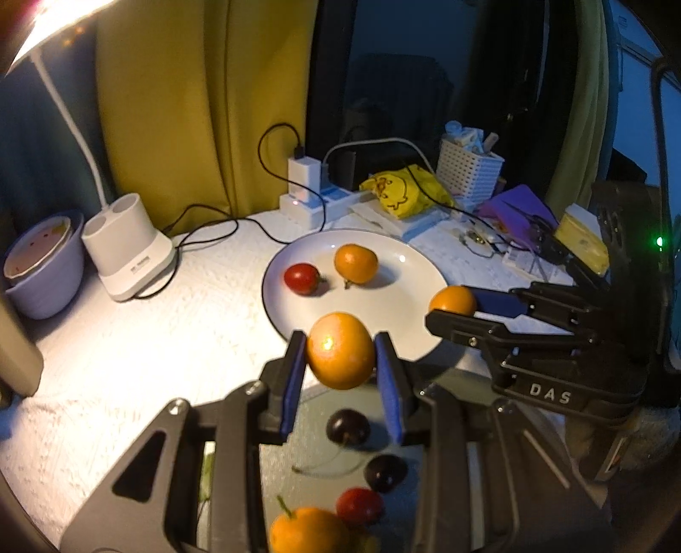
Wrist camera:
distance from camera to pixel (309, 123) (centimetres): 37.0
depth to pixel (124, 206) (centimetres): 22.5
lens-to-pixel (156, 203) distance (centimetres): 27.0
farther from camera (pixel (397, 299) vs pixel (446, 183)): pixel (446, 183)
